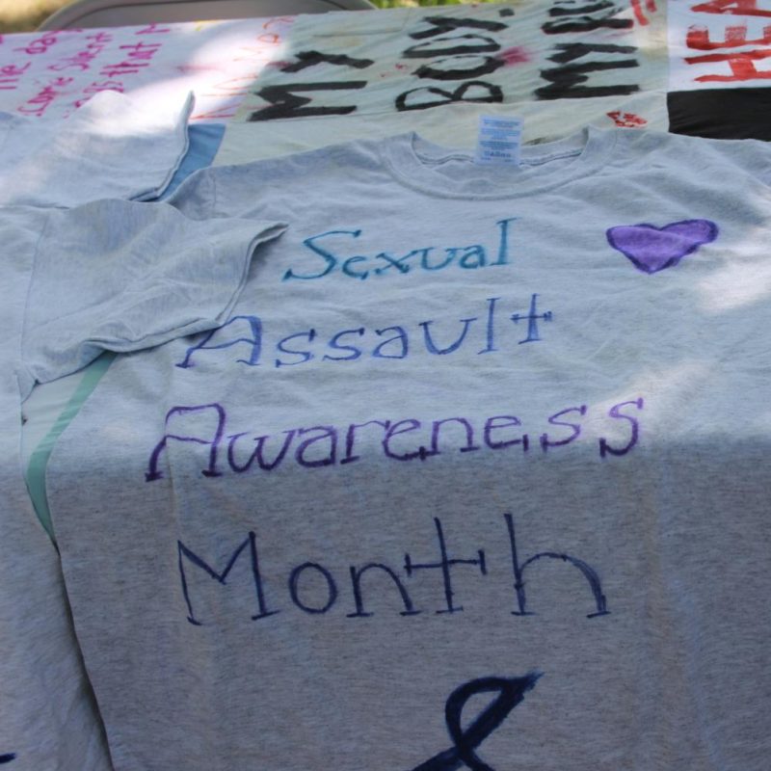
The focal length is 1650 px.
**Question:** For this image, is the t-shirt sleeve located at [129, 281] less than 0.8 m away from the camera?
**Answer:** no

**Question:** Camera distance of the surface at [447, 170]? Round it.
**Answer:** The camera's distance to the surface at [447, 170] comes out to 1.27 m.

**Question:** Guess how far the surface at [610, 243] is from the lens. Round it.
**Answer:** The distance from the camera to the surface at [610, 243] is 1.15 m.

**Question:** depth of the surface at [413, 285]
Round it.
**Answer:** From where the picture was taken, the surface at [413, 285] is about 1.13 m away.

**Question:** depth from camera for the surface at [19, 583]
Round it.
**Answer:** From the look of it, the surface at [19, 583] is 1.01 m from the camera.

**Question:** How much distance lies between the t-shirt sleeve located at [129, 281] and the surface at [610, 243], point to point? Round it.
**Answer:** The straight-line distance between the t-shirt sleeve located at [129, 281] and the surface at [610, 243] is 0.34 m.

